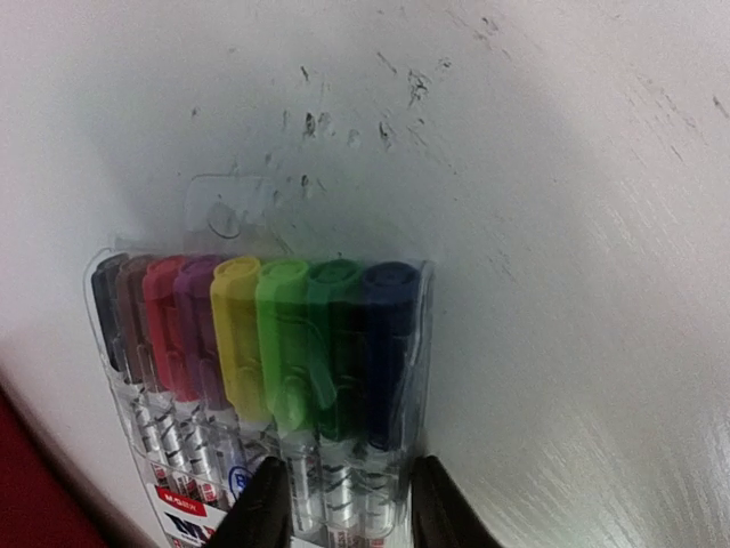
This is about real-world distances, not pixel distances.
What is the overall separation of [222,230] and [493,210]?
68 millimetres

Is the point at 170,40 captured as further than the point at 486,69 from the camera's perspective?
Yes

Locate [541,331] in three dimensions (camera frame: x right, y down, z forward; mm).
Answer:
(40, 12, 79)

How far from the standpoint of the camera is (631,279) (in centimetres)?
7.0

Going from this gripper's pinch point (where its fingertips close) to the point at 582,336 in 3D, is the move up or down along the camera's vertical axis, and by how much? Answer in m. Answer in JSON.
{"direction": "up", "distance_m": 0.038}

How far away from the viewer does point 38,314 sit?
0.500 ft

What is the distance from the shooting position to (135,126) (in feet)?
0.344

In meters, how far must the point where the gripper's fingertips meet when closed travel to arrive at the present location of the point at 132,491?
0.143

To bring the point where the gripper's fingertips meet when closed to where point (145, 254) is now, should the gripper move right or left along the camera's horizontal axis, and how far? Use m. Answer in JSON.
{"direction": "left", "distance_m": 0.069}

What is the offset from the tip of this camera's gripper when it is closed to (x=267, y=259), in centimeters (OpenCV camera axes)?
(-2.5, -5.5, 0.3)

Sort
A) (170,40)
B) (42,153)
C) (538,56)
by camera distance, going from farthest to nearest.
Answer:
(42,153)
(170,40)
(538,56)

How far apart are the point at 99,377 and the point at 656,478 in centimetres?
20.2

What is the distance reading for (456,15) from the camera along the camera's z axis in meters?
0.070

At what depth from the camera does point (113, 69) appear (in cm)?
10.5

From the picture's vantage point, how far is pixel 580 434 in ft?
0.262

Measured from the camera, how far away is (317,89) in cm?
8.4

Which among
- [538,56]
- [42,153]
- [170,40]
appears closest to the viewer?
[538,56]

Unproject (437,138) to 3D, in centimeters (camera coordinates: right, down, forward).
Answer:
(1.7, -2.9, 7.8)

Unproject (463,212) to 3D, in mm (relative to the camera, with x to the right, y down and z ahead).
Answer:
(22, -13, 80)

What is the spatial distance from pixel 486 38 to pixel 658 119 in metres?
0.041

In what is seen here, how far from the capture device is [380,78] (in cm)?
7.9

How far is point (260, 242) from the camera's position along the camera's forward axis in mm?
97

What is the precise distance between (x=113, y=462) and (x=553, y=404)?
0.195m

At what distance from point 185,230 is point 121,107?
0.167 ft

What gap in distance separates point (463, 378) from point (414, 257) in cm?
3.0

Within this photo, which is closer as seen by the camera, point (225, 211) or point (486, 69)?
point (486, 69)

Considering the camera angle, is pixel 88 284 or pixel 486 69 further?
pixel 88 284
